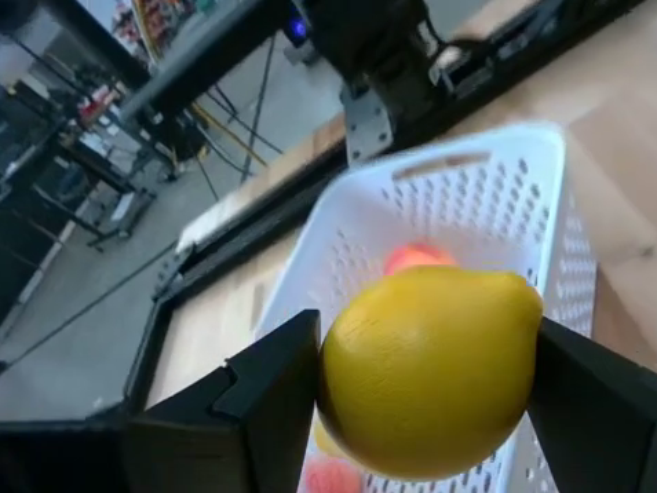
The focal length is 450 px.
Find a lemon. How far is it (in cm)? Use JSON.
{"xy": [431, 339], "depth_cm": 9.3}
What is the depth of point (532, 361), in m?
0.09
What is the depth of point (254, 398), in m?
0.06
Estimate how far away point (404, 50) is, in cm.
35.2
